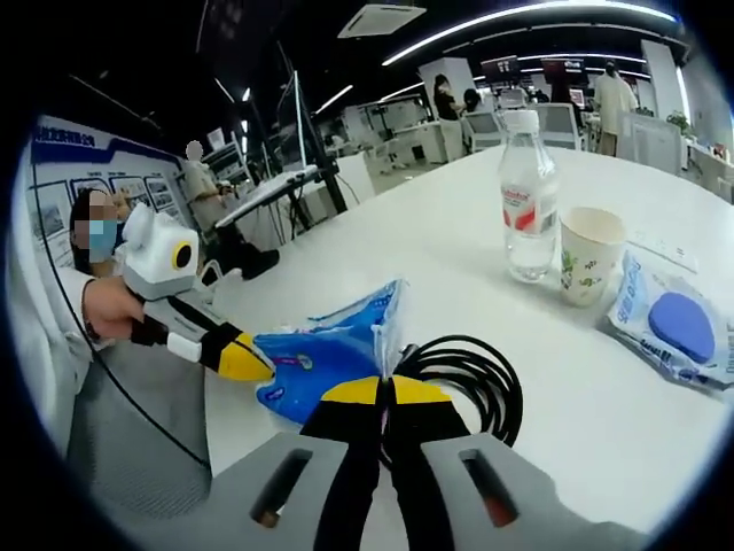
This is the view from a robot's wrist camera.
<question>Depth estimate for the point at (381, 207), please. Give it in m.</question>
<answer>0.57m</answer>
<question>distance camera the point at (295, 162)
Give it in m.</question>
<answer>0.55m</answer>
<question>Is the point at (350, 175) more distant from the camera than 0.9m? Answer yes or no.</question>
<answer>Yes</answer>
